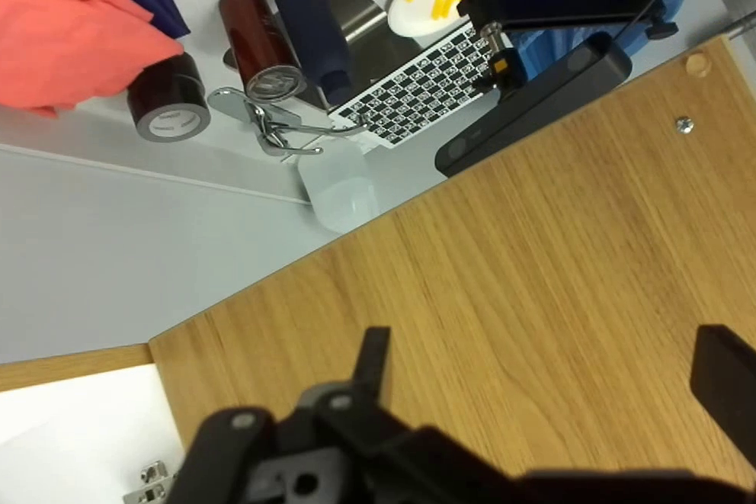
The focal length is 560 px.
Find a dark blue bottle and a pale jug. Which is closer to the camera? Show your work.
Dark blue bottle: at (318, 46), depth ~ 94.8 cm
Pale jug: at (338, 183), depth ~ 139.1 cm
Compare the depths: 94.8 < 139.1
Closer to the camera: dark blue bottle
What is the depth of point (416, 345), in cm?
35.1
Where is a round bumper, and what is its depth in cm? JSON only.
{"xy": [697, 64], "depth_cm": 28.5}
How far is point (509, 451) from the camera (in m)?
0.327
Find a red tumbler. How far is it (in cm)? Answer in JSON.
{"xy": [264, 54], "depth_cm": 94.7}
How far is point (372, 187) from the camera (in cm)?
143.6
